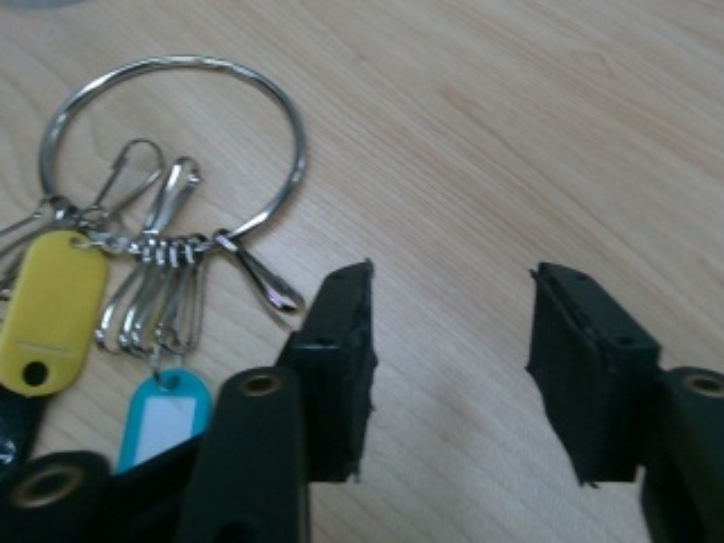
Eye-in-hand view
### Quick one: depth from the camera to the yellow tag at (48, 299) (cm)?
about 13.9cm

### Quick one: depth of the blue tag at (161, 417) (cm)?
about 13.6cm

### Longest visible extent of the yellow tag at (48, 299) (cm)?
about 4.8cm

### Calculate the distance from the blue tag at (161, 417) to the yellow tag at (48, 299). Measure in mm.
about 47mm

